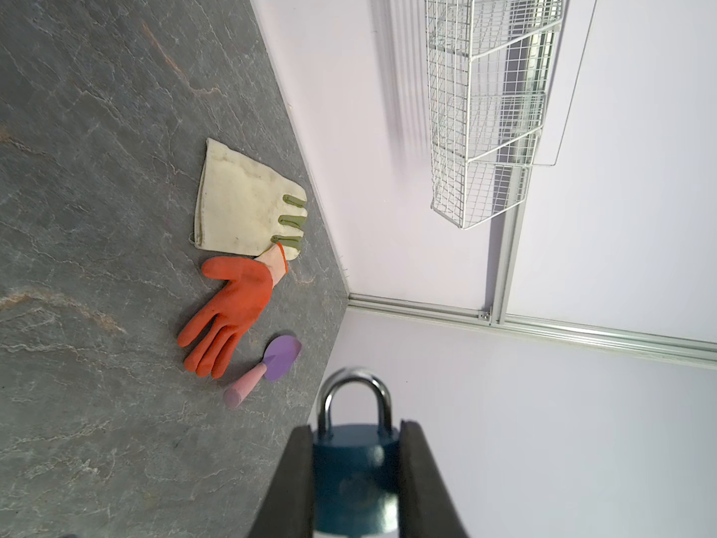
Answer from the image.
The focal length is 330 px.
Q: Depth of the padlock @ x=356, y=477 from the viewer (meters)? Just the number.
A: 0.085
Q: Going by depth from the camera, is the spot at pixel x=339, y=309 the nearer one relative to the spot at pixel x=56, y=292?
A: No
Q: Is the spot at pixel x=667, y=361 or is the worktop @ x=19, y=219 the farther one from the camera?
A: spot at pixel x=667, y=361
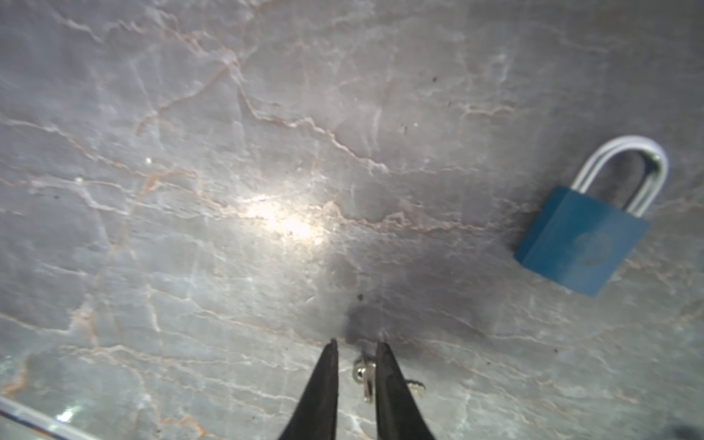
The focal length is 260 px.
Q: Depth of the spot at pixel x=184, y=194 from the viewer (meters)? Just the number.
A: 0.098
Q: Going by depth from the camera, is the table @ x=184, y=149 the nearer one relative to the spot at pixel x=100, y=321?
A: Yes
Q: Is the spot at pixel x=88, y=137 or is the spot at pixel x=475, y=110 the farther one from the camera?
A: spot at pixel x=88, y=137
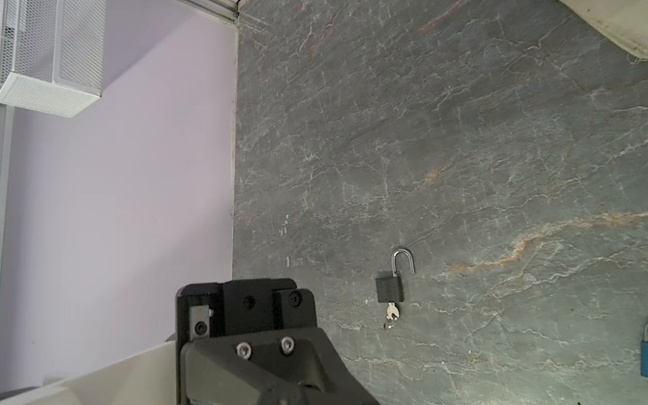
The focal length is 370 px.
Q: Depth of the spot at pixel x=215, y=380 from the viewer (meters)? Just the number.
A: 0.145
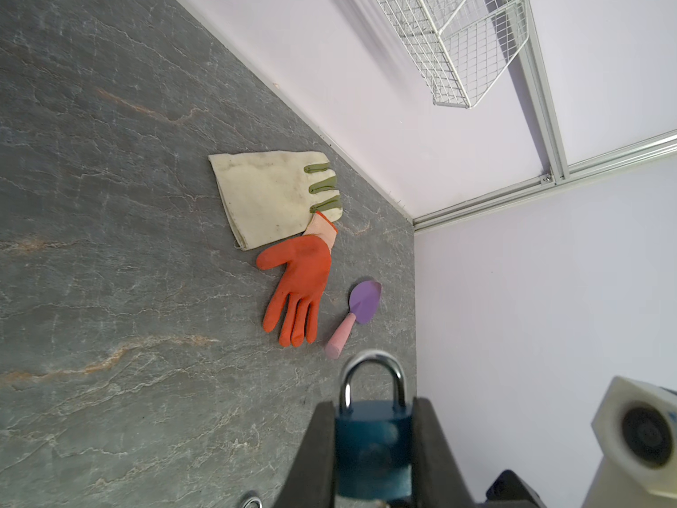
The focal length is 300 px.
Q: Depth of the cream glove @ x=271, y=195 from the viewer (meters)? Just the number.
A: 0.481
